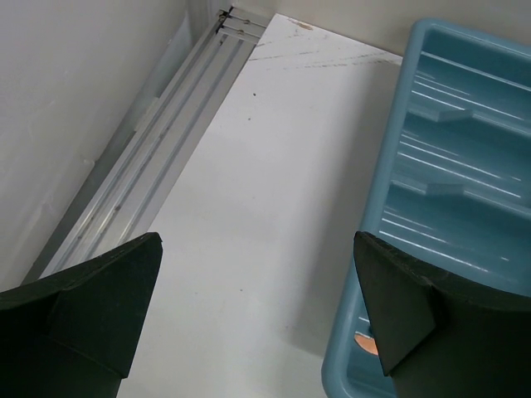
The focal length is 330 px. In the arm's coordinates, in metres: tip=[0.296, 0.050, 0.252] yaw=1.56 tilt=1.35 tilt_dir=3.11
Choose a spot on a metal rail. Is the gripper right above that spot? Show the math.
Metal rail: at (158, 141)
Spot straight below the gripper: (242, 313)
Error right in the picture ~ -0.129 m
Error up in the picture ~ 0.239 m
Picture right, in the arm's axes = (cos(yaw), sin(yaw)) = (cos(1.56), sin(1.56)) = (0.011, 1.000)
Picture up, in the arm's axes = (-sin(yaw), cos(yaw)) = (-1.000, 0.011)
Move = error right * picture right + error up * picture up = -0.129 * (0.011, 1.000) + 0.239 * (-1.000, 0.011) = (-0.240, -0.126) m
Target = tip + move = (0.296, 0.050) + (-0.240, -0.126) = (0.056, -0.076) m
Distance to move = sqrt((-0.240)**2 + (-0.126)**2) = 0.271 m
Lined up (within 0.02 m)? 0.271 >= 0.02, so no
